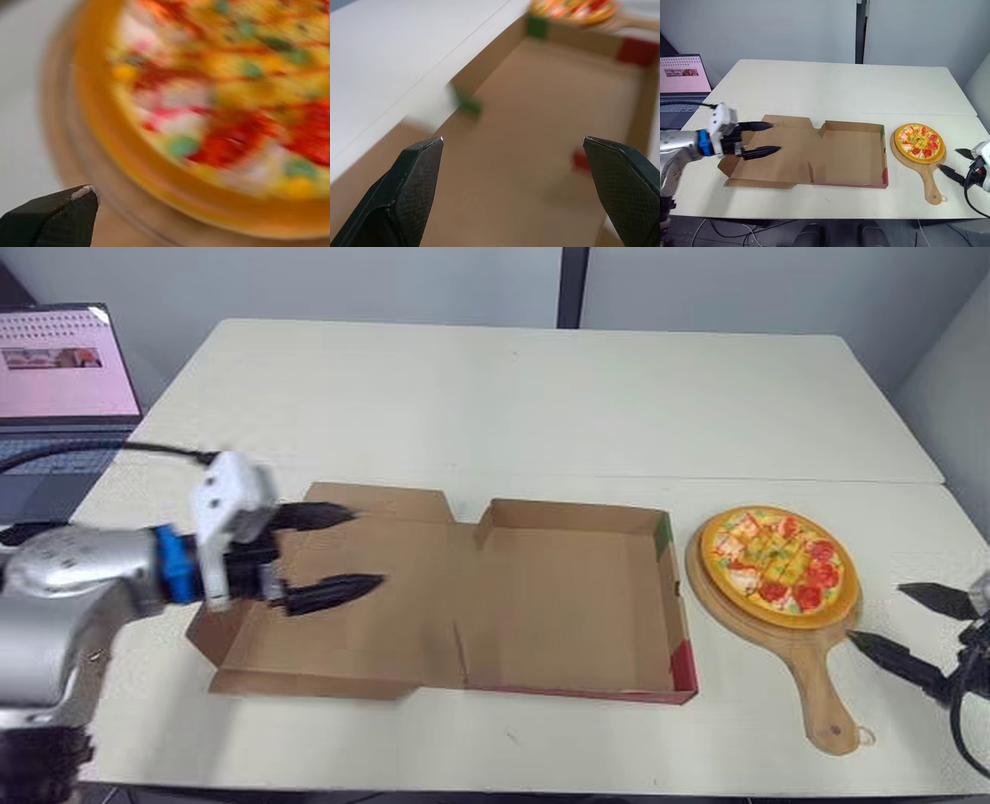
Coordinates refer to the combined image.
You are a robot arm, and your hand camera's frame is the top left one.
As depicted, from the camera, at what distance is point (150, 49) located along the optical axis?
0.643 feet

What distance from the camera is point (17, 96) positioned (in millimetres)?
209

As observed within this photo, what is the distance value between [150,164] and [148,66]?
4.6 centimetres

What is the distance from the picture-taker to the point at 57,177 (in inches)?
7.43

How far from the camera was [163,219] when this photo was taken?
0.566 feet

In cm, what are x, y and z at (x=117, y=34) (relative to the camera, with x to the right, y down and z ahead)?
(-2.0, -3.8, 20.0)

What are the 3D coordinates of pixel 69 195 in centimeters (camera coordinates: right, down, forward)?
(-1.9, 1.5, 9.3)

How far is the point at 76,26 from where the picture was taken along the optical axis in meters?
0.231

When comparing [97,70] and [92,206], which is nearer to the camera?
[92,206]

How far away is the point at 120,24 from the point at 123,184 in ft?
0.234

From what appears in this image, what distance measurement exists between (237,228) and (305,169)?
0.035m

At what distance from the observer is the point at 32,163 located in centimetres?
19.2

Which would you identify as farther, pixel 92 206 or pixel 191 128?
pixel 191 128

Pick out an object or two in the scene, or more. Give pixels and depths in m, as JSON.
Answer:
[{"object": "pizza", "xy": [273, 75], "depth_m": 0.192}]

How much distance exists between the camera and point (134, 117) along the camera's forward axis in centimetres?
17.7

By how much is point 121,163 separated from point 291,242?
72mm

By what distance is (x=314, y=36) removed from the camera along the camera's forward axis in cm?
20.6

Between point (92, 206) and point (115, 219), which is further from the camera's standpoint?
point (115, 219)
